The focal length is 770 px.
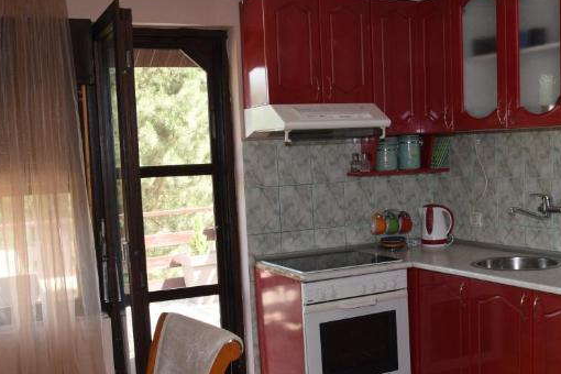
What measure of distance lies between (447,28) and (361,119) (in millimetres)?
753

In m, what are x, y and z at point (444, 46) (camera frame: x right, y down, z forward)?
(0.91, -0.77, 4.29)

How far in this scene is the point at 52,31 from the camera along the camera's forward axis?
12.4ft

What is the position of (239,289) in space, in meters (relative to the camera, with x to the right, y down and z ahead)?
(-0.24, 0.61, 4.49)

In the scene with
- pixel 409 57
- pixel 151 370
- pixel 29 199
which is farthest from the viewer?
pixel 409 57

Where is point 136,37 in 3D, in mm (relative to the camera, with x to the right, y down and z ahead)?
(-770, -796, 4268)

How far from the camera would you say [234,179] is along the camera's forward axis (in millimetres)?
4408

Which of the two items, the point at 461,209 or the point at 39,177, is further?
the point at 461,209

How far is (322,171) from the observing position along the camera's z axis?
453cm

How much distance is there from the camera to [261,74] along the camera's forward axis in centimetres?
409

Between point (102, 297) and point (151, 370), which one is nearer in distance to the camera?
point (151, 370)

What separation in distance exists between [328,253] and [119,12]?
186 centimetres

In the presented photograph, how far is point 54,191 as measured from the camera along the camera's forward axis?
3765mm

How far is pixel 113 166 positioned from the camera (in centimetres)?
357

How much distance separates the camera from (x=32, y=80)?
3.75m

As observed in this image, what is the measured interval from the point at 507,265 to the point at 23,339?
2527 millimetres

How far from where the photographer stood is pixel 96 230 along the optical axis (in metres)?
3.95

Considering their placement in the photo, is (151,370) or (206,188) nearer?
(151,370)

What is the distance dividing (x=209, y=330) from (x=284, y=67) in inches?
84.2

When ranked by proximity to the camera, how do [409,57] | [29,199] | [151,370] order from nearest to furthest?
[151,370] < [29,199] < [409,57]

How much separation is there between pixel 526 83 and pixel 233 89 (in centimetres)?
159

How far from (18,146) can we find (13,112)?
0.16m

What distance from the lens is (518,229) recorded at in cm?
424
